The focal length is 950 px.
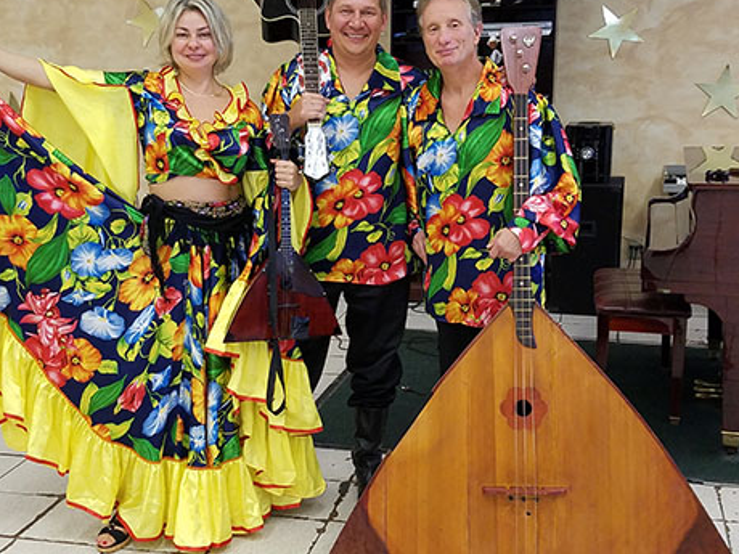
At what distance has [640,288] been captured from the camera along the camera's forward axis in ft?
11.9

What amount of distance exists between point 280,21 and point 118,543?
1.54 metres

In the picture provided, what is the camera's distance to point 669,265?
3075 mm

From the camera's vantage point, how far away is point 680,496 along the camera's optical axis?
2.31 meters

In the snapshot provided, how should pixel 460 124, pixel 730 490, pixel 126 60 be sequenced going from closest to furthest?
pixel 460 124
pixel 730 490
pixel 126 60

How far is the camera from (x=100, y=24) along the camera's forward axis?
579 cm

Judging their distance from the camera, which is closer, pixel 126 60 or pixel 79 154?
pixel 79 154

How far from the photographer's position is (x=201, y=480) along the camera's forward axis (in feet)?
8.34

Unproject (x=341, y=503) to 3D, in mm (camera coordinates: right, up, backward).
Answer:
(-85, -679, -2879)

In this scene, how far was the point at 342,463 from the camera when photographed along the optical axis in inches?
125

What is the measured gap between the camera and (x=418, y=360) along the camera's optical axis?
4294 millimetres

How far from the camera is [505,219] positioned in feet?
8.08

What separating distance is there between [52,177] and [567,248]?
54.1 inches

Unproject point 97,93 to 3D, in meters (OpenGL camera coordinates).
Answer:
(-0.73, 0.49, -2.53)

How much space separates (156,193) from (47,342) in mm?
496

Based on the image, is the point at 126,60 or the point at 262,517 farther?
the point at 126,60

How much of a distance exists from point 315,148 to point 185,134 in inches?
13.6

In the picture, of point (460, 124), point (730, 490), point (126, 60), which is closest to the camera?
point (460, 124)

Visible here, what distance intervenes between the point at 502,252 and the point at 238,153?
74 cm

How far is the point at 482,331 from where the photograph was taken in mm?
2307

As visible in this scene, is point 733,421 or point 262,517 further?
point 733,421

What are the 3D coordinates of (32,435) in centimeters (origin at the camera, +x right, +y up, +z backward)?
(-91, -43, -255)

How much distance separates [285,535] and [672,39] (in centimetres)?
366
